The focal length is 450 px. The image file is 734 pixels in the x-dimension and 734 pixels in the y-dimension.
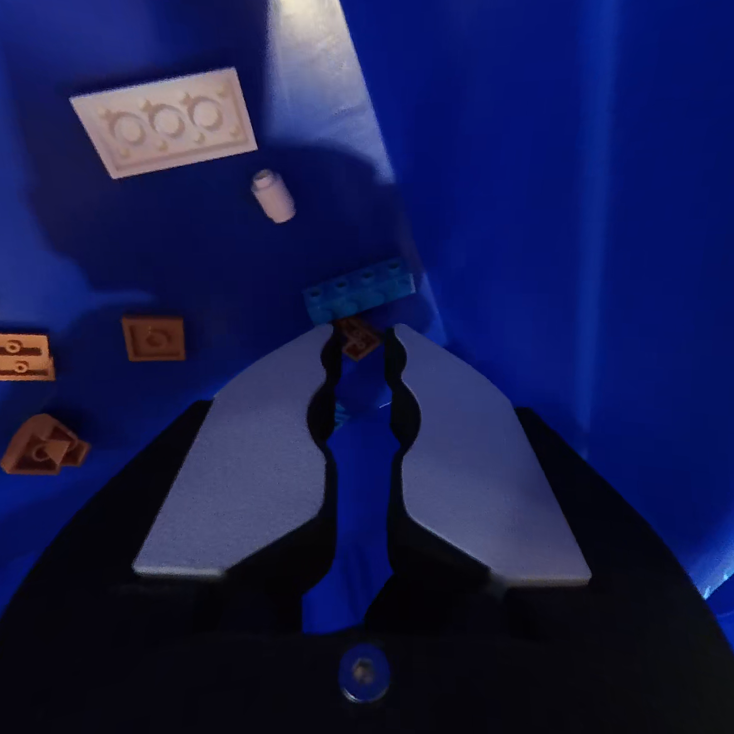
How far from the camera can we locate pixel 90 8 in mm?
79

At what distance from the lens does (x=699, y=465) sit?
0.06 meters

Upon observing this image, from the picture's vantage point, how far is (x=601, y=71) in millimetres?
42

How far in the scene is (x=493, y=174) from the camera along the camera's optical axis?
72 mm

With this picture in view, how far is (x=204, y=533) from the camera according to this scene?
2.71 inches

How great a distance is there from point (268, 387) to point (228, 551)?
0.04 metres

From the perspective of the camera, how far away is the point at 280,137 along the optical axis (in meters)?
0.10

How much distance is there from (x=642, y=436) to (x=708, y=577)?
0.03 meters

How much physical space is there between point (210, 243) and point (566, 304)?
0.294ft

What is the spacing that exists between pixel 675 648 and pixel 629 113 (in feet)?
0.21

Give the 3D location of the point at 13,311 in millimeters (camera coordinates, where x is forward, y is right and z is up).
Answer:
(117, -94, 15)

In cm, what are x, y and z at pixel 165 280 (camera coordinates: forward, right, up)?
(12.2, -5.6, 2.4)

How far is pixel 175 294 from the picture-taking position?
0.13 m

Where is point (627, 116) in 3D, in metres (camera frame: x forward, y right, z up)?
(0.040, 0.024, 0.023)

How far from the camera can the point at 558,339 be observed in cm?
7.9

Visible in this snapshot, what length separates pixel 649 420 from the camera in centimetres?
6.4
